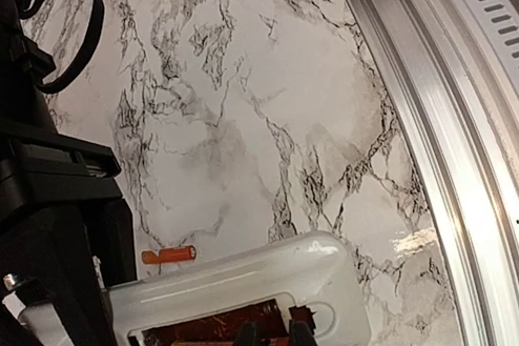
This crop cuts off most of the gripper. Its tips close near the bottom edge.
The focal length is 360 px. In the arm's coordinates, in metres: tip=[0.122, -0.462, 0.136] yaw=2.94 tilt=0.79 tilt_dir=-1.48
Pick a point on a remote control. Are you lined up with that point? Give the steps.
Remote control: at (275, 276)
Where the gripper would land, going straight down: (281, 333)
Offset right in the image ≈ -0.002 m
Offset up in the image ≈ 0.018 m
Image right, in the arm's axes = (cos(yaw), sin(yaw)) = (cos(2.94), sin(2.94)) = (-0.980, 0.200)
Image up, in the arm's axes = (-sin(yaw), cos(yaw)) = (-0.200, -0.980)
Move = offset right × image right + offset up × image up = -0.002 × (-0.980, 0.200) + 0.018 × (-0.200, -0.980) = (-0.002, -0.018) m
Target = tip + move = (0.122, -0.462) + (-0.002, -0.018) = (0.120, -0.480) m
Distance to move = √((-0.002)² + (-0.018)²) = 0.018 m
Lined up (within 0.02 m)? 0.018 < 0.02, so yes
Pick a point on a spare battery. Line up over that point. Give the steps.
Spare battery: at (167, 253)
Where the gripper would land, going straight down: (281, 333)
Offset right in the image ≈ -0.119 m
Offset up in the image ≈ 0.031 m
Image right, in the arm's axes = (cos(yaw), sin(yaw)) = (cos(2.94), sin(2.94)) = (-0.980, 0.200)
Image up, in the arm's axes = (-sin(yaw), cos(yaw)) = (-0.200, -0.980)
Move = offset right × image right + offset up × image up = -0.119 × (-0.980, 0.200) + 0.031 × (-0.200, -0.980) = (0.110, -0.054) m
Target = tip + move = (0.122, -0.462) + (0.110, -0.054) = (0.232, -0.516) m
Distance to move = √(0.110² + (-0.054)²) = 0.123 m
Lined up before the move (within 0.02 m)? 0.123 ≥ 0.02, so no
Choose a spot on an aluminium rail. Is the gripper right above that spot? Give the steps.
Aluminium rail: at (454, 103)
Where the gripper would land, going straight down: (281, 333)
Offset right in the image ≈ 0.091 m
Offset up in the image ≈ 0.119 m
Image right, in the arm's axes = (cos(yaw), sin(yaw)) = (cos(2.94), sin(2.94)) = (-0.980, 0.200)
Image up, in the arm's axes = (-sin(yaw), cos(yaw)) = (-0.200, -0.980)
Move = offset right × image right + offset up × image up = 0.091 × (-0.980, 0.200) + 0.119 × (-0.200, -0.980) = (-0.113, -0.098) m
Target = tip + move = (0.122, -0.462) + (-0.113, -0.098) = (0.009, -0.560) m
Distance to move = √((-0.113)² + (-0.098)²) = 0.150 m
Lined up (within 0.02 m)? 0.150 ≥ 0.02, so no
